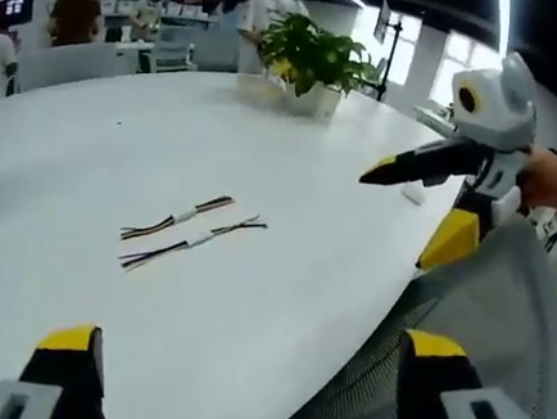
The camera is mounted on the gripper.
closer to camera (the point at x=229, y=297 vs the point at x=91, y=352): The point at x=91, y=352.
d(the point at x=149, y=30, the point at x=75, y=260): 462.5 centimeters.
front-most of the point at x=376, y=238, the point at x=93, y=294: The point at x=93, y=294.
